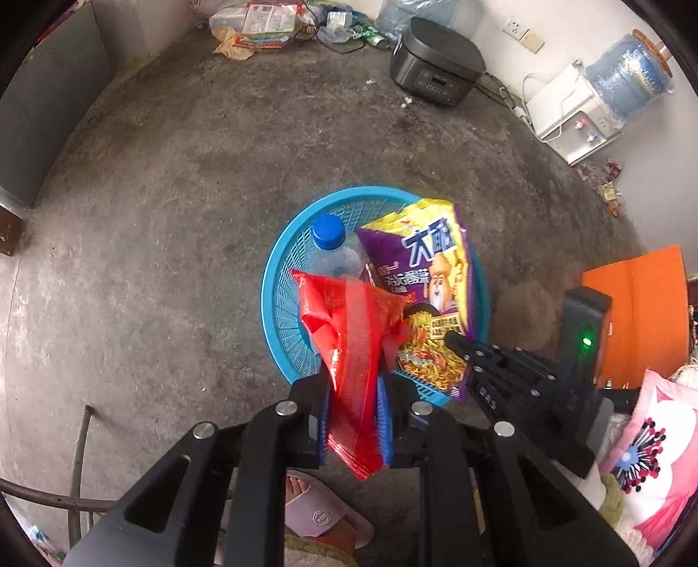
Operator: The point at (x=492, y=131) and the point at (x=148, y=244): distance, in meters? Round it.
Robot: That's roughly 1.00 m.
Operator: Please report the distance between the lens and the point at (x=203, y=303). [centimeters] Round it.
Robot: It's 42 cm away.
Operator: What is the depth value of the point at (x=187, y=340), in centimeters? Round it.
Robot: I'd say 40 cm.
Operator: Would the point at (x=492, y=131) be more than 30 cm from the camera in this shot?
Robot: yes
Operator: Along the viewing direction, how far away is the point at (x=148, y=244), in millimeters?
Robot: The point at (x=148, y=244) sits about 407 mm away.
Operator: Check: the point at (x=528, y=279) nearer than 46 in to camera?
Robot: yes
